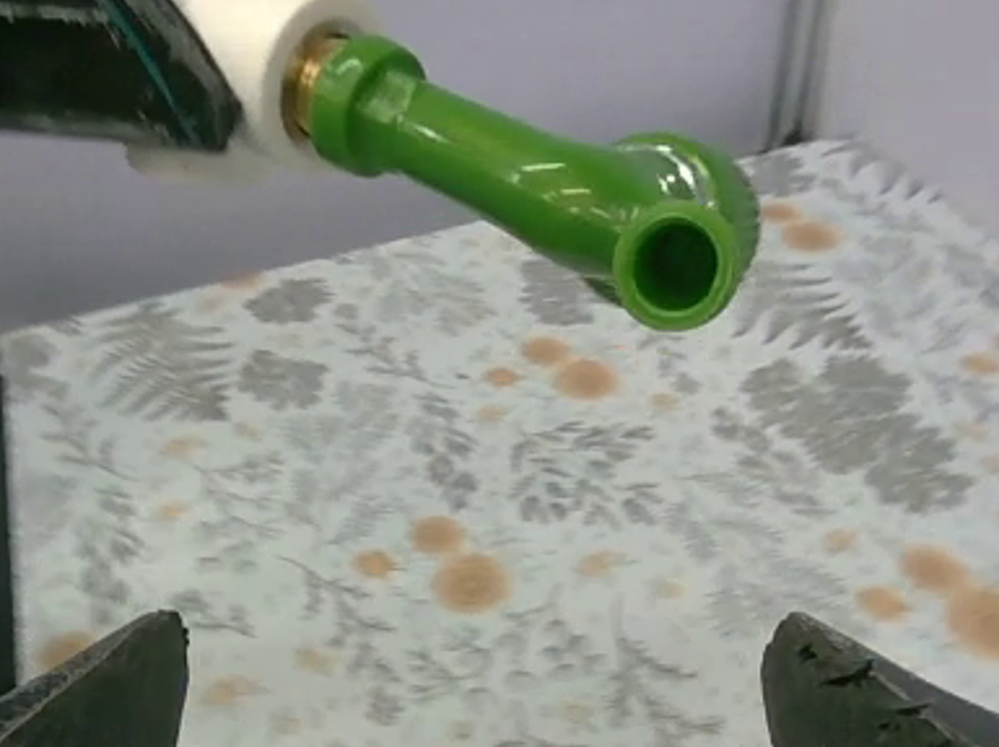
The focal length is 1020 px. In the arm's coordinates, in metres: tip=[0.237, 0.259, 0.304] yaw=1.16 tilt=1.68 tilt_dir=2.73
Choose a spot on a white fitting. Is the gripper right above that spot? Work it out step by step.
White fitting: at (258, 11)
Going straight down, the gripper lands: below the picture
Error right in the picture: about -0.040 m
Error up in the picture: about 0.120 m
Picture right, in the arm's axes = (cos(yaw), sin(yaw)) = (cos(1.16), sin(1.16)) = (0.399, 0.917)
Picture up, in the arm's axes = (-sin(yaw), cos(yaw)) = (-0.917, 0.399)
Move = error right * picture right + error up * picture up = -0.040 * (0.399, 0.917) + 0.120 * (-0.917, 0.399) = (-0.126, 0.011) m
Target = tip + move = (0.237, 0.259) + (-0.126, 0.011) = (0.111, 0.270) m
Distance to move = sqrt((-0.126)^2 + 0.011^2) = 0.126 m
Lined up (within 0.02 m)? 0.126 >= 0.02, so no
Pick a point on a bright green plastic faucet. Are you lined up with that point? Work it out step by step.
Bright green plastic faucet: at (649, 216)
Going straight down, the gripper lands: below the picture
Error right in the picture: about 0.030 m
Error up in the picture: about 0.053 m
Picture right, in the arm's axes = (cos(yaw), sin(yaw)) = (cos(1.16), sin(1.16)) = (0.399, 0.917)
Picture up, in the arm's axes = (-sin(yaw), cos(yaw)) = (-0.917, 0.399)
Move = error right * picture right + error up * picture up = 0.030 * (0.399, 0.917) + 0.053 * (-0.917, 0.399) = (-0.037, 0.049) m
Target = tip + move = (0.237, 0.259) + (-0.037, 0.049) = (0.200, 0.308) m
Distance to move = sqrt((-0.037)^2 + 0.049^2) = 0.061 m
Lined up (within 0.02 m)? 0.061 >= 0.02, so no
